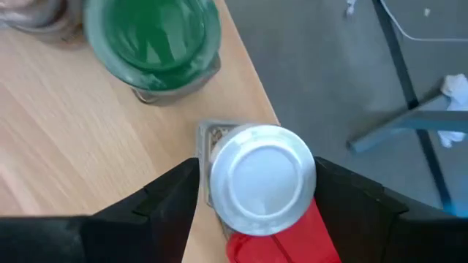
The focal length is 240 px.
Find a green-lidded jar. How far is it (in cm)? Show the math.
Pixel: (153, 40)
Endpoints: (93, 51), (218, 51)
Apparent span = 218 - 93 = 125 px
Physical span ≈ 4.1 cm
Distance = focal length · physical span / apparent span = 240 · 4.1 / 125 = 7.9 cm
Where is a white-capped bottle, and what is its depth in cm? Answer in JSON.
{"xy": [261, 179], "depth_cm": 9.5}
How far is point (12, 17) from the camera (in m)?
0.117
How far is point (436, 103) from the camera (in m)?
1.306
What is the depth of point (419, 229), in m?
0.053
